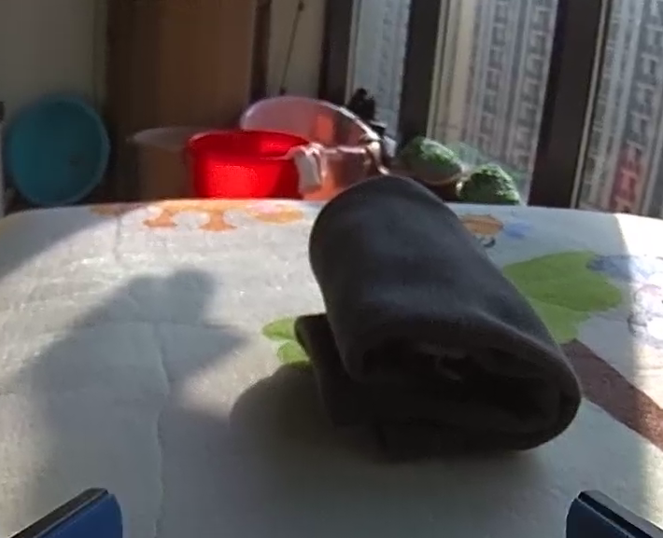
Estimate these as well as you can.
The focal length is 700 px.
Q: distance between the spot at pixel x=509, y=185 and the spot at pixel x=134, y=409? Answer in m.
A string stretched from the spot at pixel x=509, y=185 to the spot at pixel x=134, y=409 would measure 1.37m.
please estimate depth for the spot at pixel x=509, y=185
Answer in m.
The spot at pixel x=509, y=185 sits 1.56m from the camera.
Judge whether the spot at pixel x=134, y=409 lies more than 0.15m away from the camera.
Yep
I need the actual distance from the spot at pixel x=475, y=131 to the spot at pixel x=236, y=167, not the on-screen one. Answer in m.
Going straight from the spot at pixel x=475, y=131 to the spot at pixel x=236, y=167 covers 0.63m.
Tell me the distance from the viewpoint to the spot at pixel x=475, y=131. Answer in m.
The estimated depth of the spot at pixel x=475, y=131 from the camera is 1.79m.
How far is the spot at pixel x=126, y=230 located from the spot at pixel x=367, y=336? Answer in m.
The direct distance between the spot at pixel x=126, y=230 and the spot at pixel x=367, y=336 works out to 0.32m.
Along the viewing direction, how far away is the spot at pixel x=139, y=56? Answer in m.
The estimated depth of the spot at pixel x=139, y=56 from the camera is 2.06m.
